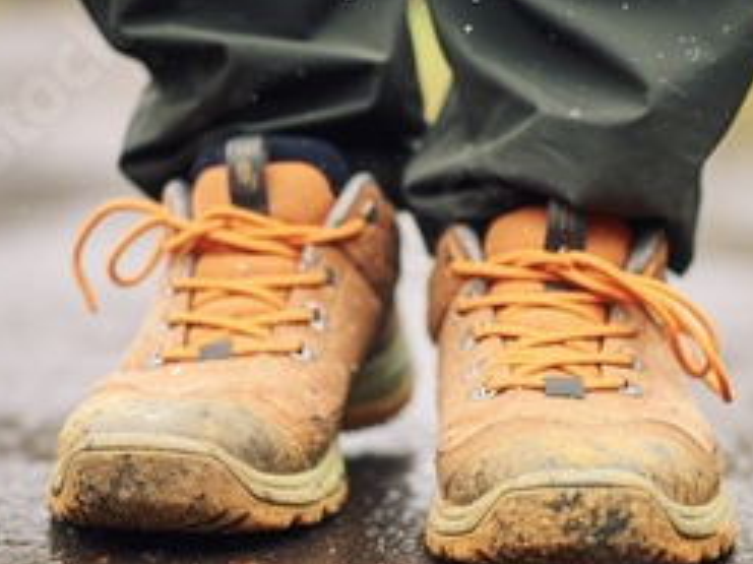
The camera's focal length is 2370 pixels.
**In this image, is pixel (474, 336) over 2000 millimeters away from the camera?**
no

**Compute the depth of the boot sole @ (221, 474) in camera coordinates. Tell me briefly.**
The distance between the lens and the boot sole @ (221, 474) is 844 millimeters.

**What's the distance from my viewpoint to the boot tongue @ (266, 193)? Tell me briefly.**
From the viewpoint of this photo, the boot tongue @ (266, 193) is 926 millimeters away.

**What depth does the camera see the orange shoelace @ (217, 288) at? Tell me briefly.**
From the viewpoint of this photo, the orange shoelace @ (217, 288) is 913 millimeters away.

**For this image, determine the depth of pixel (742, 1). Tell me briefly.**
Seen from the camera, pixel (742, 1) lies at a depth of 877 millimeters.

